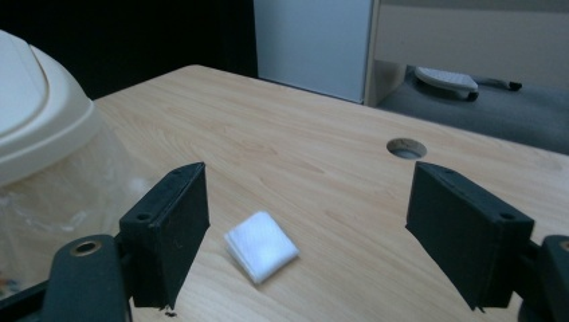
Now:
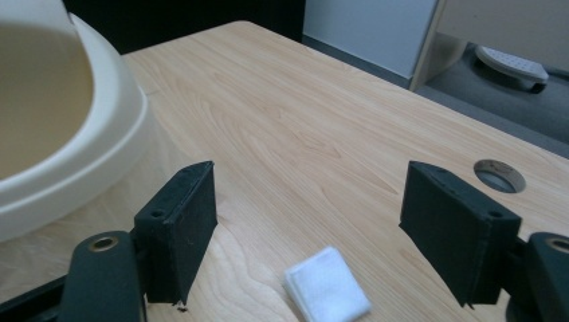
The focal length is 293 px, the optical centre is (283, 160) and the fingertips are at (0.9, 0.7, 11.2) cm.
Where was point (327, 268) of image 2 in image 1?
[259, 226]
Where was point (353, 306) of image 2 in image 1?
[282, 251]
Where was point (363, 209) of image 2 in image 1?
[294, 187]
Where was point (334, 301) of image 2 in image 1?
[266, 249]
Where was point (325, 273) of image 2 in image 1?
[257, 230]
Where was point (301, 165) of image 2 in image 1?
[243, 164]
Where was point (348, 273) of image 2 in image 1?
[277, 228]
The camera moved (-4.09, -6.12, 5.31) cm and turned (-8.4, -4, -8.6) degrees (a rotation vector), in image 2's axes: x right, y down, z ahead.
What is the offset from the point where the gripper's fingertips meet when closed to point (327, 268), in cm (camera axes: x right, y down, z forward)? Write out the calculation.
In image 1: (259, 226)
Lens distortion: small
Without the rotation = (259, 226) rotated by (8.4, 4, 8.6) degrees = (274, 179)
Shift in y = 179 - 268 = -89 px
Pixels from centre = 179 - 160 = 19 px
Depth = (focal length * move down - pixels from centre * move ahead) / shift = (293 * (-6.12) - 19 * 5.31) / (-89) = (-1793.16 - 100.89) / (-89) = -1894.05 / (-89) = 21.3 cm
Right of the camera = (x - centre x) * depth / focal length = (327 - 283) * 21.3 / 293 = 3.2 cm
Down from the camera = (y - centre y) * depth / focal length = (268 - 160) * 21.3 / 293 = 7.9 cm
Offset = (right, down, depth) - fingertips = (3.2, 7.9, 21.3) - (0.9, 0.7, 11.2) = (2.3, 7.2, 10.1) cm
If I closed now, would that point be between the fingertips? no
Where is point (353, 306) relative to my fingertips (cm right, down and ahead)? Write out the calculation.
In image 1: (282, 251)
Lens distortion: small
Without the rotation = (282, 251) rotated by (8.4, 4, 8.6) degrees = (292, 206)
Shift in y = 206 - 306 = -100 px
Pixels from centre = 206 - 160 = 46 px
Depth = (focal length * move down - pixels from centre * move ahead) / shift = (293 * (-6.12) - 46 * 5.31) / (-100) = (-1793.16 - 244.26) / (-100) = -2037.42 / (-100) = 20.4 cm
Right of the camera = (x - centre x) * depth / focal length = (353 - 283) * 20.4 / 293 = 4.9 cm
Down from the camera = (y - centre y) * depth / focal length = (306 - 160) * 20.4 / 293 = 10.2 cm
Offset = (right, down, depth) - fingertips = (4.9, 10.2, 20.4) - (0.9, 0.7, 11.2) = (4.0, 9.5, 9.2) cm
If I closed now, would that point be between the fingertips? no
